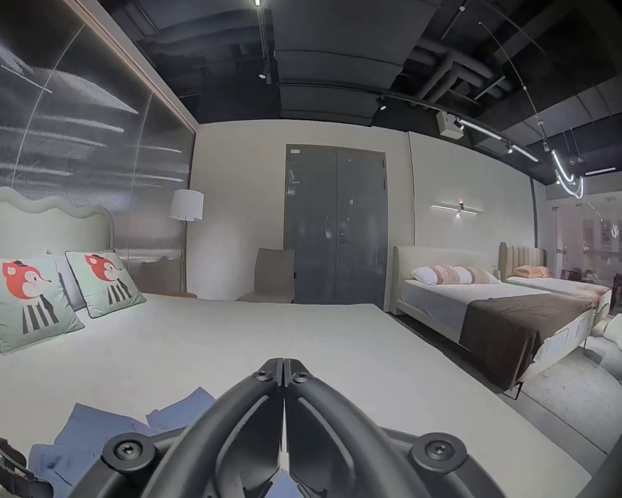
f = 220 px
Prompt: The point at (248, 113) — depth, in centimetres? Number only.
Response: 287.9

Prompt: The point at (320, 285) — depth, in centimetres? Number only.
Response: 295.8

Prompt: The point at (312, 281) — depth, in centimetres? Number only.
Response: 294.7

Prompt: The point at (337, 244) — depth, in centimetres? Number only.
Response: 298.3

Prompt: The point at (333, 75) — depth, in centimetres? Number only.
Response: 200.8

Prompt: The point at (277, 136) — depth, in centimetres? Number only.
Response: 291.0

